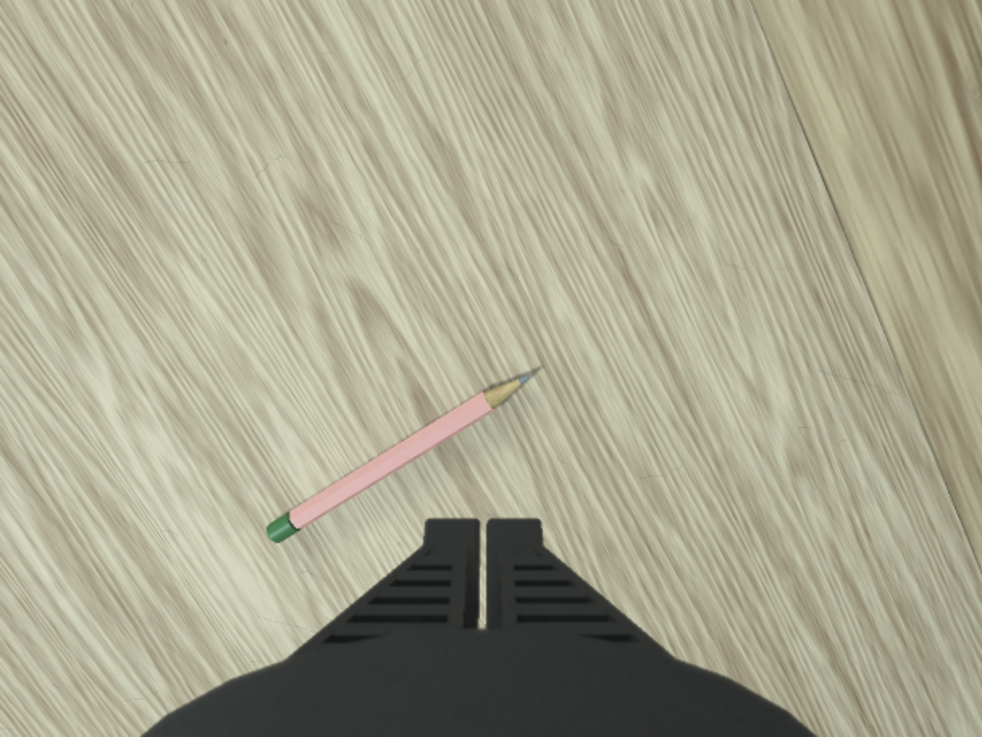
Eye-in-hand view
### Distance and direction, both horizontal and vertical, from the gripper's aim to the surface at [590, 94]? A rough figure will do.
right by 3 cm, up by 4 cm

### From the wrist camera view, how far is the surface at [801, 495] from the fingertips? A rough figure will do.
18 cm

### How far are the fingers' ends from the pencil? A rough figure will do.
15 cm

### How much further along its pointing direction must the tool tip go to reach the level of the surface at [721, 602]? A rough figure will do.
11 cm

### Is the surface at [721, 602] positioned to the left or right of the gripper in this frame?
right

